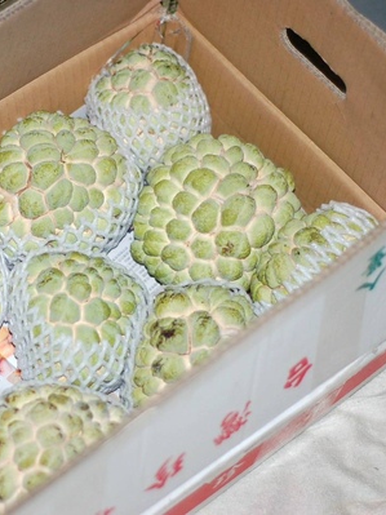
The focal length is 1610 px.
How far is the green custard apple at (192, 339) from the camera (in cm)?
106.2
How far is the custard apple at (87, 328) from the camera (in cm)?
106.2
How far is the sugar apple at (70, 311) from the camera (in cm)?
106.2
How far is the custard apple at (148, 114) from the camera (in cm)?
115.8
